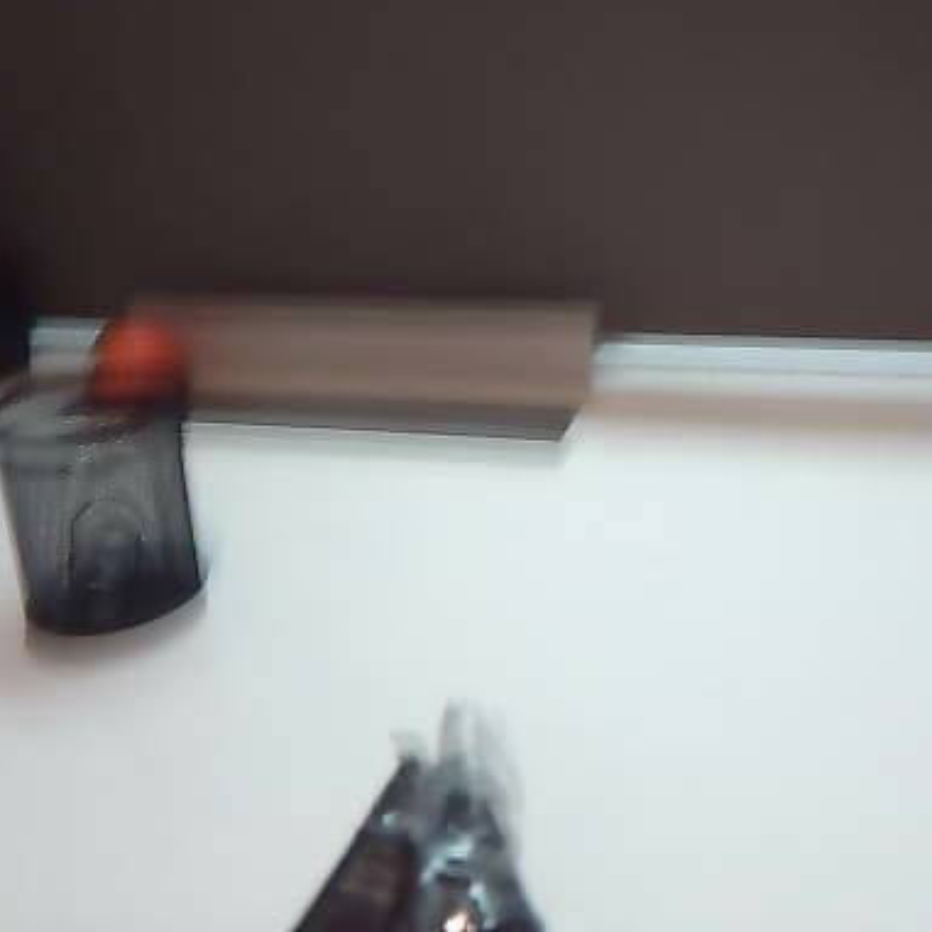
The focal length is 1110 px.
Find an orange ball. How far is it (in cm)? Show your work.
Position in the image: (138, 358)
Edge pixels: (94, 358), (187, 358)
Span in pixels = 187 - 94 = 93 px
Physical span ≈ 6.3 cm
Depth = focal length × physical span / span in pixels = 1110 × 6.3 / 93 = 75.2 cm
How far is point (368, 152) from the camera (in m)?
0.79
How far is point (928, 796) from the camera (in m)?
0.37
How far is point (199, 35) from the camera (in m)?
0.79
